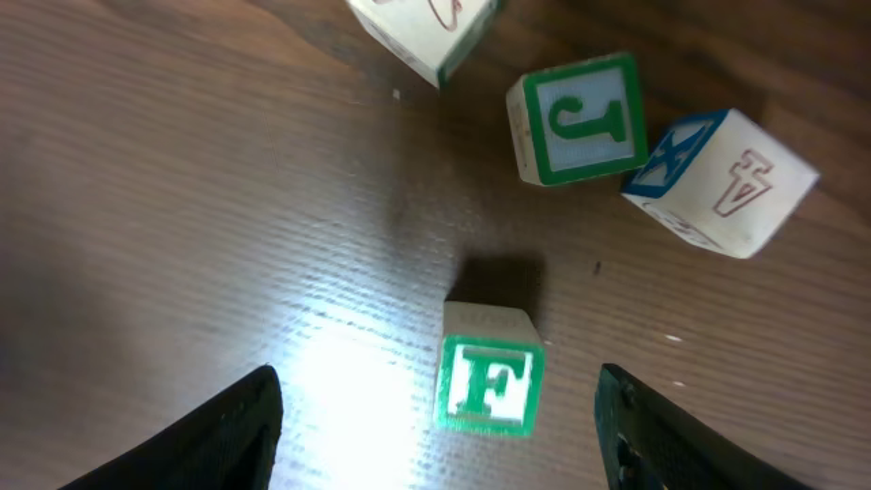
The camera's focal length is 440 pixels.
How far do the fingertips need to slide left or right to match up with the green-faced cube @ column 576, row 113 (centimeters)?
right 3.8 cm
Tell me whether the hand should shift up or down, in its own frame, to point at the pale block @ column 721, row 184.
up
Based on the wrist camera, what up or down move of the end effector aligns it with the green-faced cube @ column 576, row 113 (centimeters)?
up 5.4 cm
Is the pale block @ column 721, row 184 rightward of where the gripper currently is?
yes
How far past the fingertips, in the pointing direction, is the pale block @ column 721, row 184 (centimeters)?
4.2 cm
